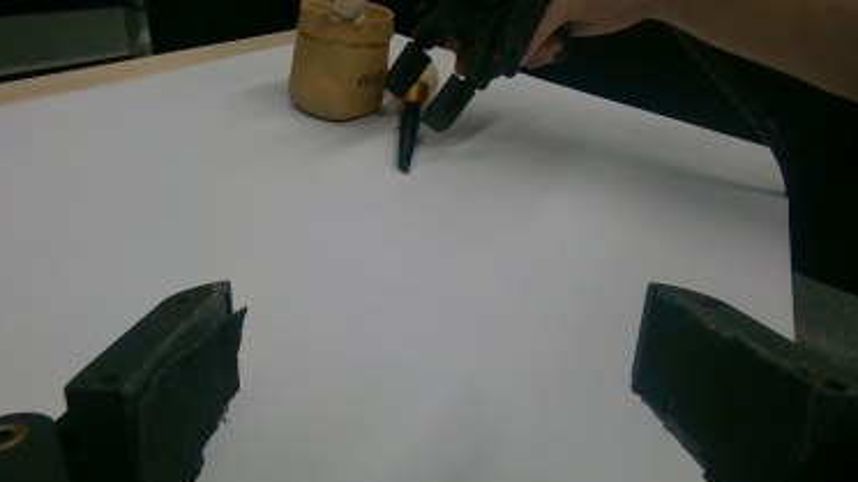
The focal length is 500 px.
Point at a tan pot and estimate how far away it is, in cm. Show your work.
Position in the image: (340, 63)
Opposite edges: (293, 53), (387, 66)
Size in pixels = √((387 - 293)² + (66 - 53)²) = 95 px
True size ≈ 7.4 cm
Depth = focal length × true size / size in pixels = 500 × 7.4 / 95 = 38.9 cm
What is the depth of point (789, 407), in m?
0.064
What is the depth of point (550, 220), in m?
0.336
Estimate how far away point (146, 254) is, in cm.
25.0
